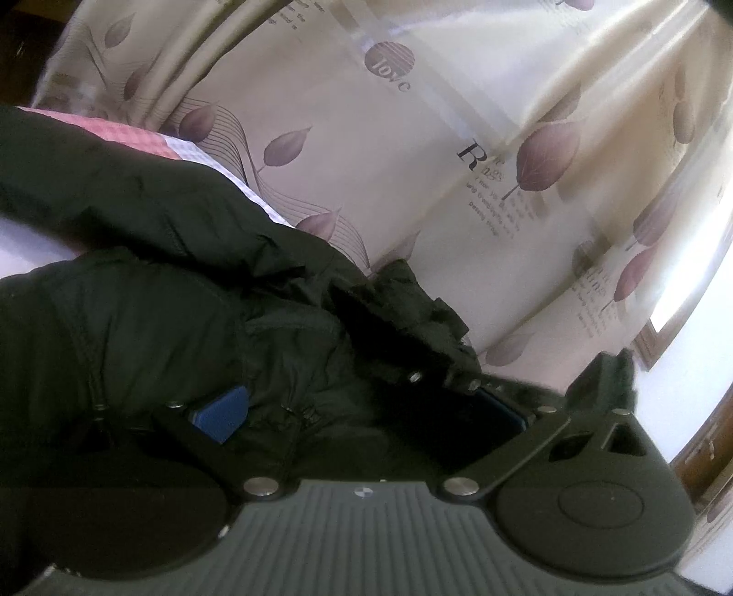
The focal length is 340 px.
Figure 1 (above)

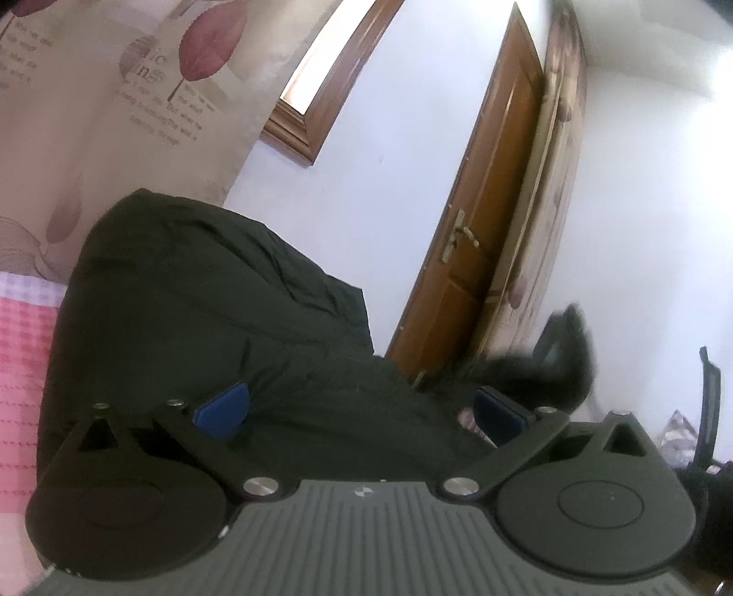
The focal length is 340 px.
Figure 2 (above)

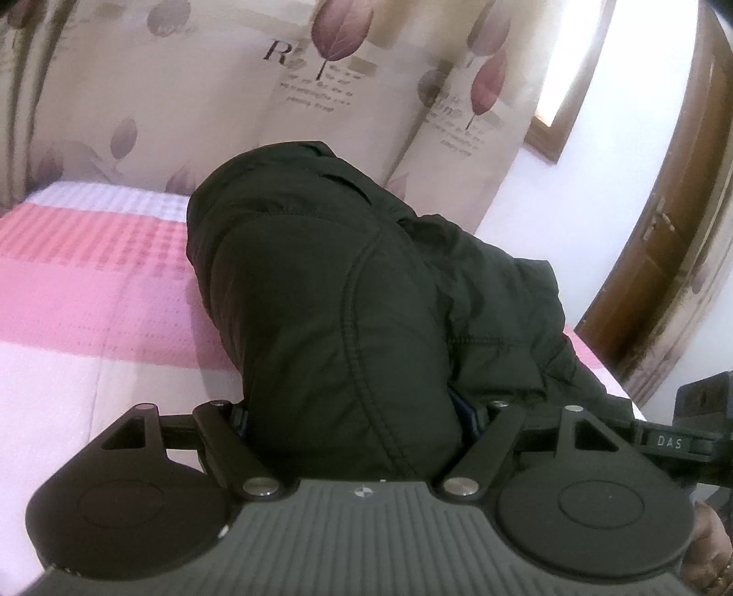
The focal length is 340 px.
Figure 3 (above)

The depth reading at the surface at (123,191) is 475 mm.
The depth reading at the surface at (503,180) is 655 mm.
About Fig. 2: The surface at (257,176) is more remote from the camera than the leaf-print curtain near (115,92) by 244 mm.
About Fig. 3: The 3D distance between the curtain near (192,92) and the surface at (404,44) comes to 373 mm.
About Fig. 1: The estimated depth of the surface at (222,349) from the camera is 168 mm.
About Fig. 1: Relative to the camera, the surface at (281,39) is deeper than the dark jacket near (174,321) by 278 mm.
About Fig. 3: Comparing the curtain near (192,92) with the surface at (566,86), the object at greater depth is the surface at (566,86).
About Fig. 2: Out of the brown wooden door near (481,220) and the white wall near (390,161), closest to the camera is the white wall.
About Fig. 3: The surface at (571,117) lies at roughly 585 mm from the camera.
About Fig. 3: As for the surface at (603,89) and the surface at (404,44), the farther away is the surface at (603,89).
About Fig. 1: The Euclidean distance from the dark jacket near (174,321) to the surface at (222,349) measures 31 mm.
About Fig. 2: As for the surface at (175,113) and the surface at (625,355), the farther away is the surface at (625,355).
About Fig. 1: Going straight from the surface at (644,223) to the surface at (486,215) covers 316 mm.
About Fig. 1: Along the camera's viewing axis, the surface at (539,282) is 523 mm out.
